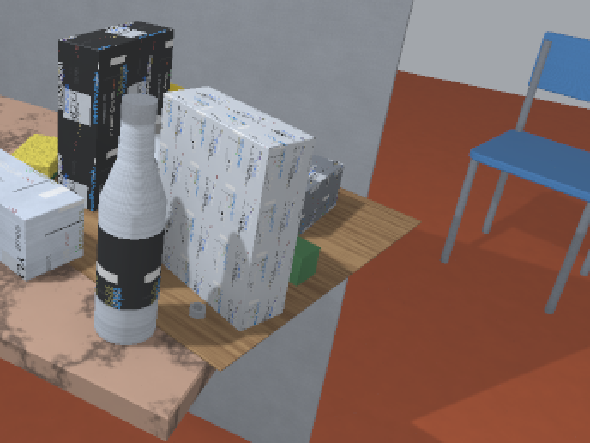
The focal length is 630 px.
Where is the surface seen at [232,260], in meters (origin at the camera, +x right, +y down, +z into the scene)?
(-0.061, 0.037, 0.615)

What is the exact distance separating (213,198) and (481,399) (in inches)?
61.49

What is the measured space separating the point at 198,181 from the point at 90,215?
22.0cm

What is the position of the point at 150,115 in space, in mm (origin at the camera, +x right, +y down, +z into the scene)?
(-116, -85, 497)

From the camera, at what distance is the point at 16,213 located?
0.60 metres

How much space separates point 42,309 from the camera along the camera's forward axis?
0.60 m

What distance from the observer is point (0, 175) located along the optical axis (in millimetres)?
666

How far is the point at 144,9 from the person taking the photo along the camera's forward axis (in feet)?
4.09

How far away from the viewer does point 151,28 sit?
802 millimetres

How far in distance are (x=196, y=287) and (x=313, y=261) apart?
139 mm

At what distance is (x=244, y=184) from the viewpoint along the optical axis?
22.66 inches

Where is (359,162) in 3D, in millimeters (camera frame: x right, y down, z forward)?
(119, -115, 1247)

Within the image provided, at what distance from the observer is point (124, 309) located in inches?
22.25

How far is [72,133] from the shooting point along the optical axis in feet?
2.43

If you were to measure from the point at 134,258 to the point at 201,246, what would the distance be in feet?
0.38

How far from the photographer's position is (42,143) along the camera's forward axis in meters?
0.86
